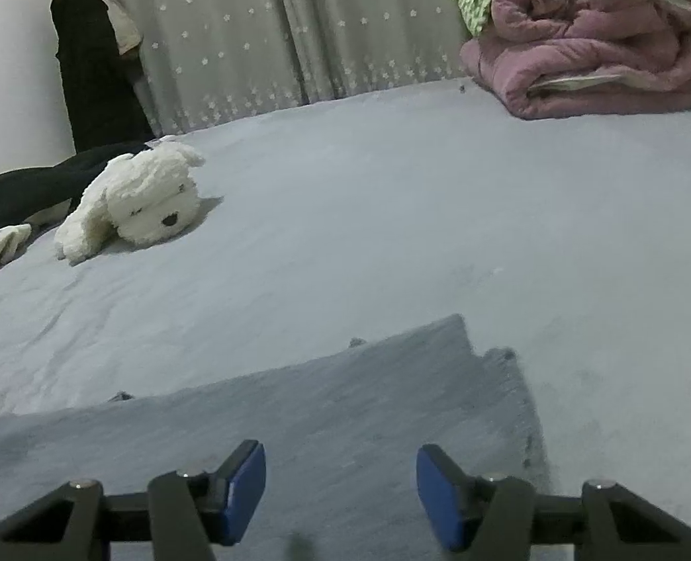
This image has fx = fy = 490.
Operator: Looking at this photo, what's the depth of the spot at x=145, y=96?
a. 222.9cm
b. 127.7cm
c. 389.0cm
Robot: a. 222.9cm
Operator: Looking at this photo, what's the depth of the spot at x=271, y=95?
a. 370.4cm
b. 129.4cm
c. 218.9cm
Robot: c. 218.9cm
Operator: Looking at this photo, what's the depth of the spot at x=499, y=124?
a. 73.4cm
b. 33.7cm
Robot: a. 73.4cm
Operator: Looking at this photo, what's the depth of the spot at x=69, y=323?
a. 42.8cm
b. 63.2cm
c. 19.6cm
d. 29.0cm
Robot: a. 42.8cm
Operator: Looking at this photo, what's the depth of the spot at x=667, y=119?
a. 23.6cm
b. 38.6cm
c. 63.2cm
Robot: c. 63.2cm
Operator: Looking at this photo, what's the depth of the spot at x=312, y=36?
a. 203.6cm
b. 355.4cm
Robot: a. 203.6cm
